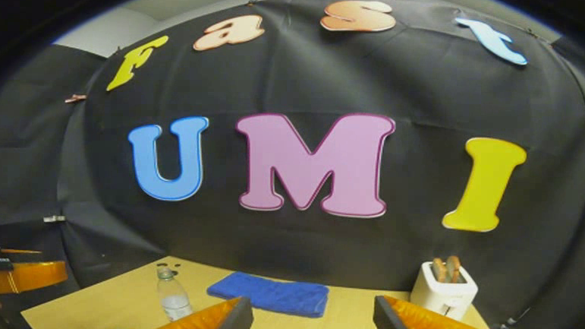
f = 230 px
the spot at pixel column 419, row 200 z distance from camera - 18.5 inches
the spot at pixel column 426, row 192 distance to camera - 18.2 inches
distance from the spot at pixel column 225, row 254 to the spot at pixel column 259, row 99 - 20.4 inches
